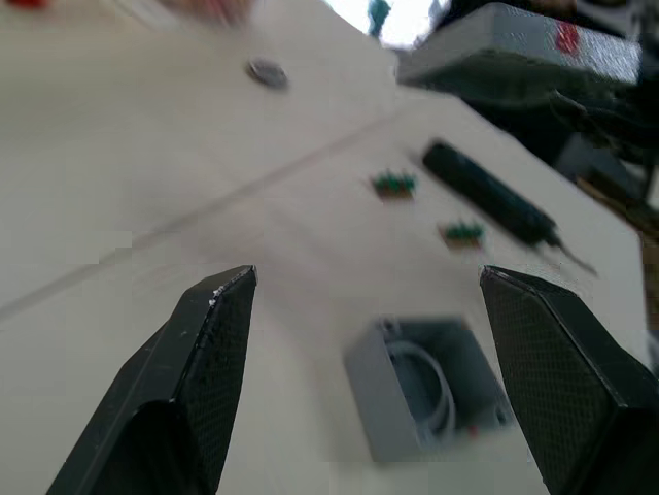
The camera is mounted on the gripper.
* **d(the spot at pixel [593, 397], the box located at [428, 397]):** 0.194 meters
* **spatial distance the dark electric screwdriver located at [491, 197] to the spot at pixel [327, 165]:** 0.181 meters
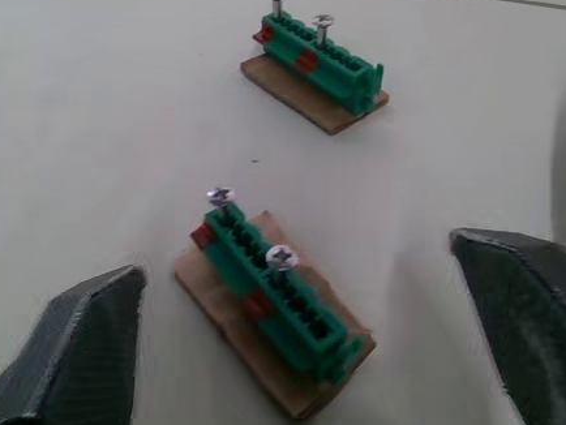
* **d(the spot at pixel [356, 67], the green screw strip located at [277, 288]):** 0.081 meters
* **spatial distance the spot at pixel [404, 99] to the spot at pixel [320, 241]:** 0.064 meters
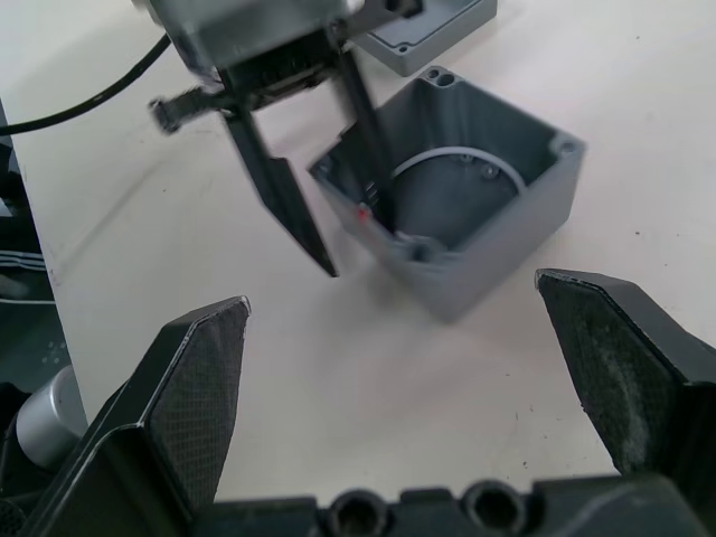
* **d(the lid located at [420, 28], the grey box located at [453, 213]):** 0.145 meters
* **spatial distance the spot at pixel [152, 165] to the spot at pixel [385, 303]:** 0.168 meters
